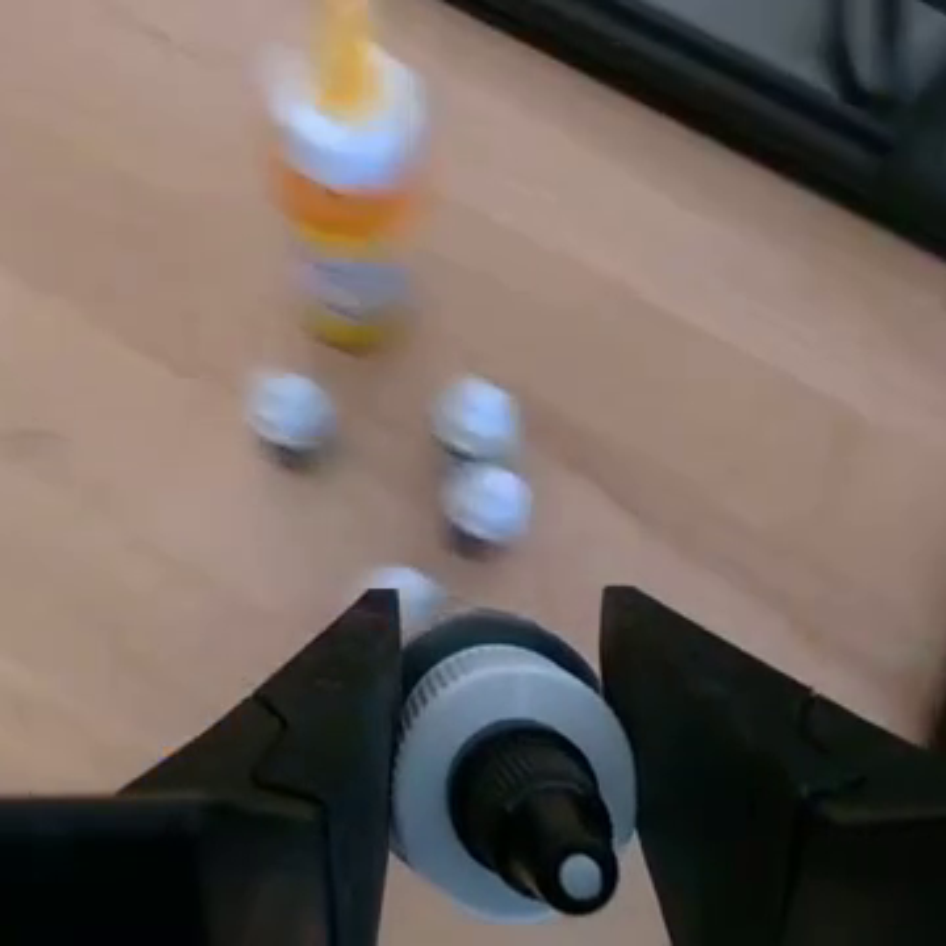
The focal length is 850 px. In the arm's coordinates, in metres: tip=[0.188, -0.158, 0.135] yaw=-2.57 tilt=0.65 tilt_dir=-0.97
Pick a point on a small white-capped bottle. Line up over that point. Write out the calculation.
Small white-capped bottle: pixel (495, 750)
Spot straight below the gripper: (496, 622)
Gap right in the image ≈ -0.002 m
Gap up in the image ≈ -0.016 m
Image right, in the arm's axes = (cos(yaw), sin(yaw)) = (cos(-2.57), sin(-2.57)) = (-0.841, -0.541)
Image up, in the arm's axes = (-sin(yaw), cos(yaw)) = (0.541, -0.841)
Move = gap right × image right + gap up × image up = -0.002 × (-0.841, -0.541) + (-0.016) × (0.541, -0.841) = (-0.007, 0.015) m
Target = tip + move = (0.188, -0.158) + (-0.007, 0.015) = (0.181, -0.143) m
Distance to move = √((-0.007)² + 0.015²) = 0.017 m
Lined up already (within 0.02 m)? 0.017 < 0.02, so yes
